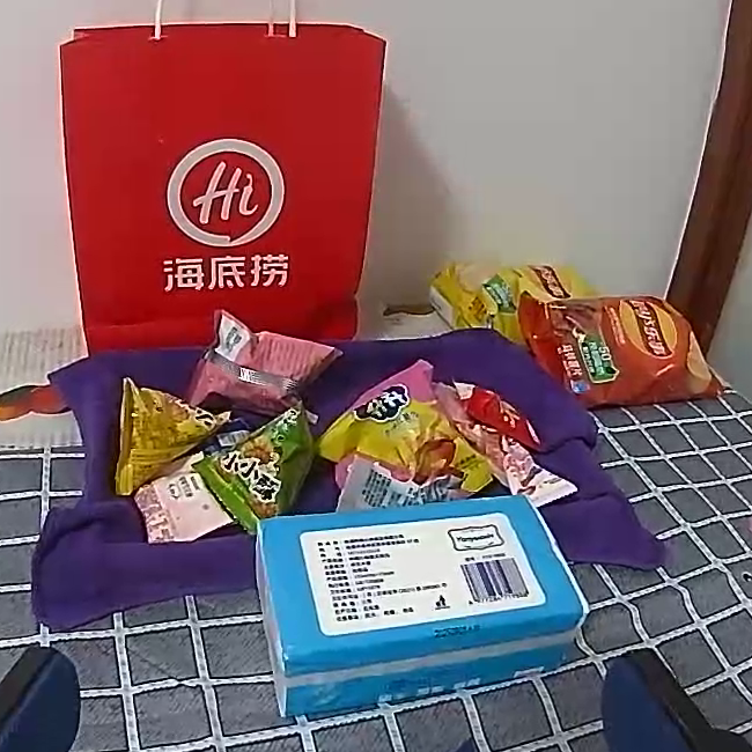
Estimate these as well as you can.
1. What's the grasp width for the blue box at <382, 605> (metres)? Just the number.
0.099
2. Which would the camera see as farther away: the red paper bag at <221, 150> or the blue box at <382, 605>?
red paper bag
3. What's the depth of the purple cloth at <93, 564> in this frame (metres)? Just the number.
0.366
